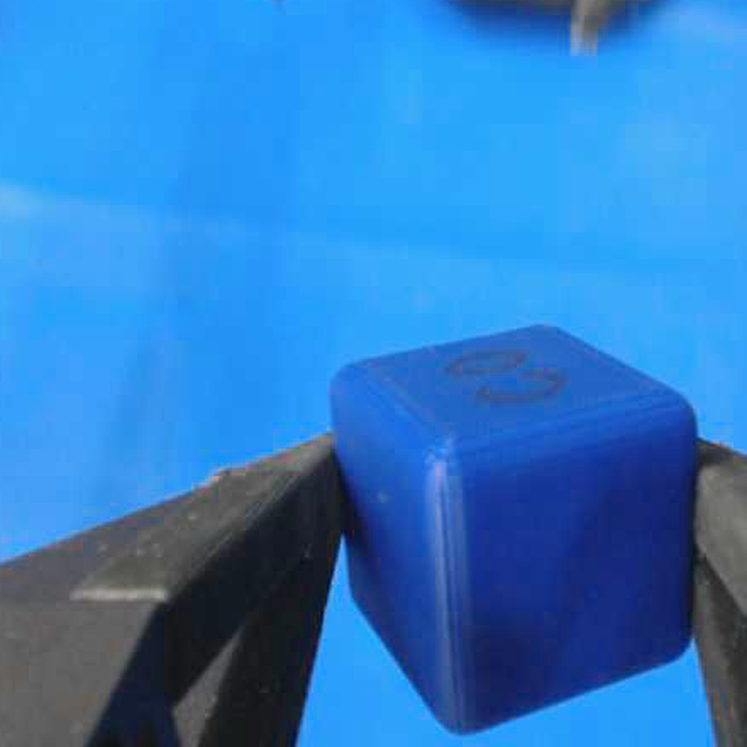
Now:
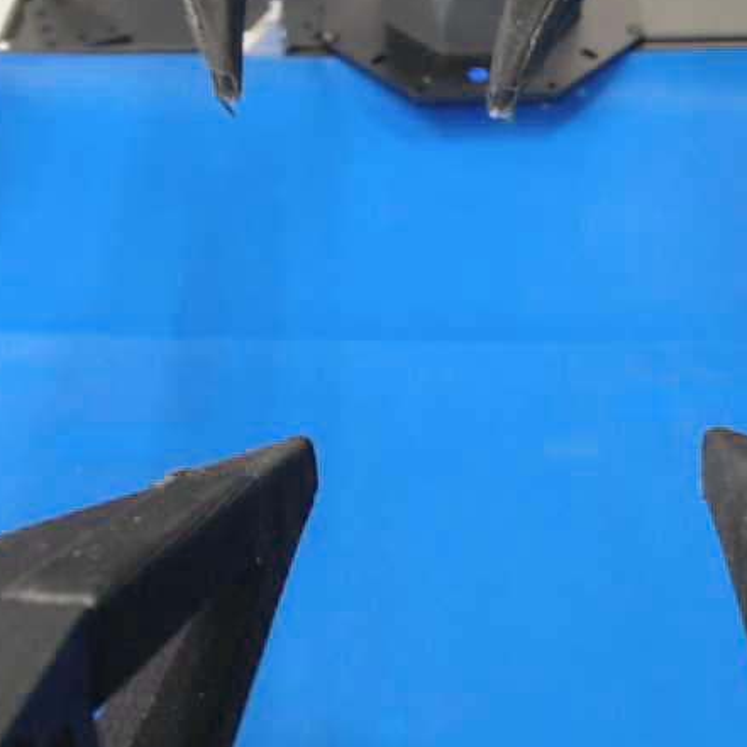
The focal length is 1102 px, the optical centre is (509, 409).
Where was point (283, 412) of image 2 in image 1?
[284, 306]
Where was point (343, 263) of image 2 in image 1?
[362, 154]
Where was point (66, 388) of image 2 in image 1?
[54, 249]
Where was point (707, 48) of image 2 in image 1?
out of view
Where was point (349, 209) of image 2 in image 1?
[375, 96]
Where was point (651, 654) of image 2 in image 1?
hidden
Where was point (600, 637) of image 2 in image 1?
hidden
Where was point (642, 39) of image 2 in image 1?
out of view
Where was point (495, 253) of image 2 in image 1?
[524, 166]
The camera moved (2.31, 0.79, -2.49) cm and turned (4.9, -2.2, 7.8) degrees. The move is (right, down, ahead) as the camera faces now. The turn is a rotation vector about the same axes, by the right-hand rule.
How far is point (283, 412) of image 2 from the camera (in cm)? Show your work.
Match in image 1: (284, 306)
Lens distortion: small
Corrected for the turn = (284, 306) rotated by (-4.9, 2.2, -7.8) degrees = (323, 429)
Shift in x = 323 − 283 = 40 px
Pixels from centre = 323 − 509 = -186 px
Depth = (focal length × move right − pixels from centre × move ahead) / shift = (1102 × 2.31 − (-186) × (-2.49)) / 40 = (2545.62 − 463.14) / 40 = 2082.48 / 40 = 52.1 cm
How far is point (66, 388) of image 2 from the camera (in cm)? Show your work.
Match in image 1: (54, 249)
Lens distortion: small
Corrected for the turn = (54, 249) rotated by (-4.9, 2.2, -7.8) degrees = (95, 405)
Shift in x = 95 − 66 = 29 px
Pixels from centre = 95 − 509 = -414 px
Depth = (focal length × move right − pixels from centre × move ahead) / shift = (1102 × 2.31 − (-414) × (-2.49)) / 29 = (2545.62 − 1030.86) / 29 = 1514.76 / 29 = 52.2 cm
